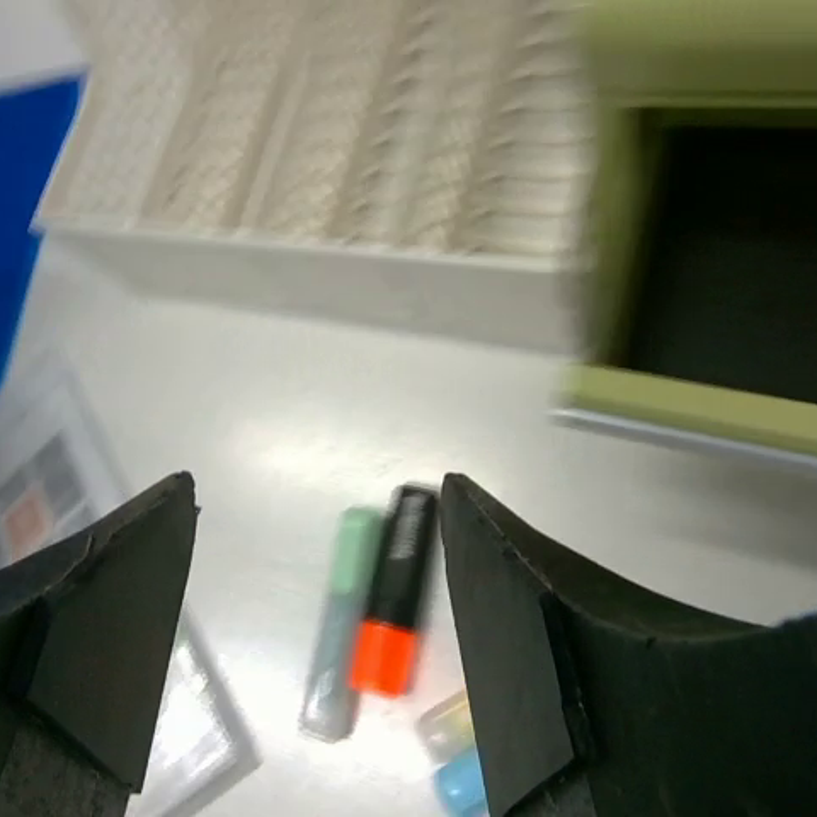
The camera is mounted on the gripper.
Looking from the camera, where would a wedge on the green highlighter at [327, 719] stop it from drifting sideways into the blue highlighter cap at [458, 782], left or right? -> right
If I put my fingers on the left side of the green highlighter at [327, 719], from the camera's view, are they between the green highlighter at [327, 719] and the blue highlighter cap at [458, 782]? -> no
